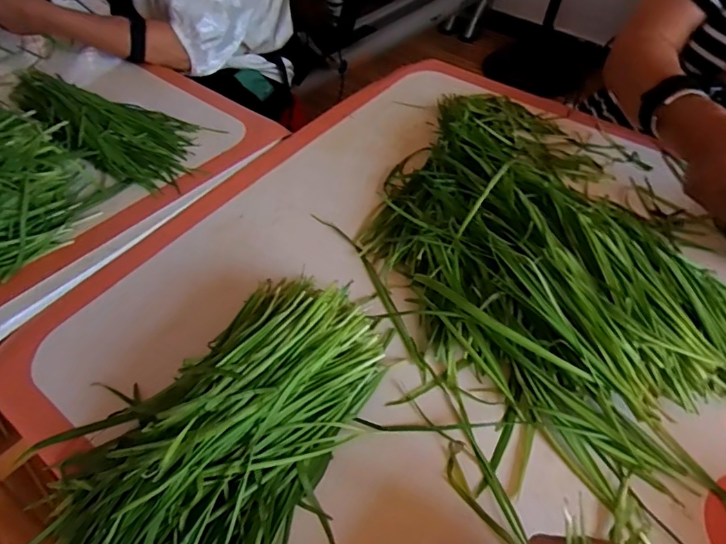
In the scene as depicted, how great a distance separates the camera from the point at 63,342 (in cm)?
46.6

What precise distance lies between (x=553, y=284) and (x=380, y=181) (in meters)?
0.255

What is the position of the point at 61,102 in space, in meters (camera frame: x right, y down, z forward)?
(-0.419, -0.236, 0.643)

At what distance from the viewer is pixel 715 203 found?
1.718 ft

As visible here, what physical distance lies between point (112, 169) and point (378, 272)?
0.381 m

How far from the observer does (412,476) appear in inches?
15.52

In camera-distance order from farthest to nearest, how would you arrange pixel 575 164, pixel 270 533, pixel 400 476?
pixel 575 164 > pixel 400 476 > pixel 270 533

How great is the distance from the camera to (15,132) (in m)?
0.520

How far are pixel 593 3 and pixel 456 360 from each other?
7.865 ft

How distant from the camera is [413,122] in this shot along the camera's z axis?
711mm

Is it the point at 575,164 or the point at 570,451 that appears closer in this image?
the point at 570,451

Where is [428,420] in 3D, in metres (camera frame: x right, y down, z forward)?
(0.056, 0.130, 0.424)

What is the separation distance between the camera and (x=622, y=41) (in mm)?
710

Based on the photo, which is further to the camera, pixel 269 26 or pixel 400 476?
pixel 269 26

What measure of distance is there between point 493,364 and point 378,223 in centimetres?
21.3

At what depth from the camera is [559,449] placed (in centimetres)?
41.1

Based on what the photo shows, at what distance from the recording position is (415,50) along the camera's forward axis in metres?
2.346

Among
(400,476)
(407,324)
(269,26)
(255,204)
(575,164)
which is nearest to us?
(400,476)

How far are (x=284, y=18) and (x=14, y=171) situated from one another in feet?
2.306

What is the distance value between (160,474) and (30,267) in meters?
0.321

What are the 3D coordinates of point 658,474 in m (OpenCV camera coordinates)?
(0.236, 0.163, 0.403)

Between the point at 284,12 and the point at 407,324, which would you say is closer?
the point at 407,324

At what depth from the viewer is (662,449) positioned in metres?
0.415
